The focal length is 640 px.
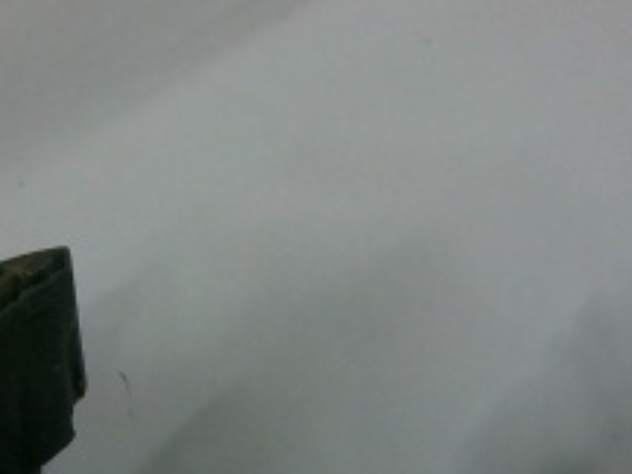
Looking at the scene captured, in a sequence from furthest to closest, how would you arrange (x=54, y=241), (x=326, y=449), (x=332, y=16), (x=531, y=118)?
1. (x=332, y=16)
2. (x=531, y=118)
3. (x=54, y=241)
4. (x=326, y=449)

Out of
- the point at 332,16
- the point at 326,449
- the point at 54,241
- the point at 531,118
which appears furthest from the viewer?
the point at 332,16

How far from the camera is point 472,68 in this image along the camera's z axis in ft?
0.56

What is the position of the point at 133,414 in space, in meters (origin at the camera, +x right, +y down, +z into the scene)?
(-0.034, 0.033, 0.117)

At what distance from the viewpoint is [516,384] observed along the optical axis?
12.2 centimetres

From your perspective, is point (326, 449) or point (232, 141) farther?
point (232, 141)

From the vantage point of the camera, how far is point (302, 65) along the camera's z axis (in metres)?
0.17

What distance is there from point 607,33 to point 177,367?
0.495 feet

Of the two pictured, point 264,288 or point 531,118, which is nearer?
point 264,288

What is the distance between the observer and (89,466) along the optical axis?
112 millimetres

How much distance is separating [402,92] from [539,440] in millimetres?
93

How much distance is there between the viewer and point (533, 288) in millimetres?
134

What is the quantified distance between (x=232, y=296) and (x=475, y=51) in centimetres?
9.9

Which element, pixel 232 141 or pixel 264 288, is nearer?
pixel 264 288

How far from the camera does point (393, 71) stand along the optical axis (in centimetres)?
17.0

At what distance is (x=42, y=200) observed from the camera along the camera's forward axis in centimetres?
14.4

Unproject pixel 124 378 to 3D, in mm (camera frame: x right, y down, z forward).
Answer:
(-36, 27, 121)

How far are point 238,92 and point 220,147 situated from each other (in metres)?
0.02

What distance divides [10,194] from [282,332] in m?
0.07

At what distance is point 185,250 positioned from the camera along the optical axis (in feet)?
0.45

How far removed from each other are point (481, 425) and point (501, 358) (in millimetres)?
15

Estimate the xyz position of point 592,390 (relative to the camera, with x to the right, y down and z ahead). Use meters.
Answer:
(0.054, 0.030, 0.121)

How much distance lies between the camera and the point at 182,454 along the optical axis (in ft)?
0.37
